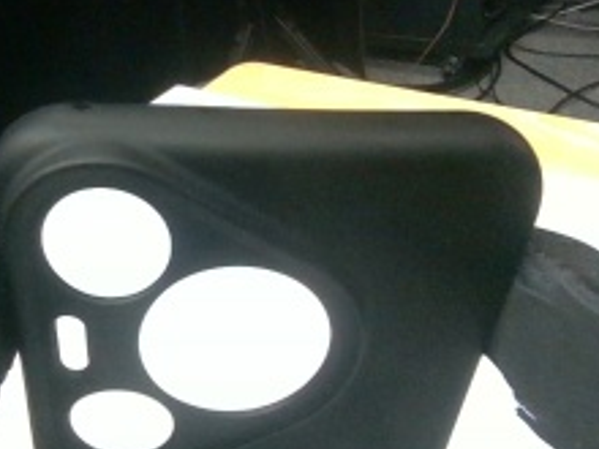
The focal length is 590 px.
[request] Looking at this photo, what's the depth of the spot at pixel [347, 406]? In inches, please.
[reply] 4 in
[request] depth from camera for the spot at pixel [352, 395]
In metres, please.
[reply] 0.09 m
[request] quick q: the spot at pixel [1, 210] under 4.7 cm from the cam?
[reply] No
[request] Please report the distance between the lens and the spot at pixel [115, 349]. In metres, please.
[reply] 0.08 m
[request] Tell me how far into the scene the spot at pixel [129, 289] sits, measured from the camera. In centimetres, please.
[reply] 8 cm
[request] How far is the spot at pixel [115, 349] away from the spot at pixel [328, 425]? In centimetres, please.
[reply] 4 cm
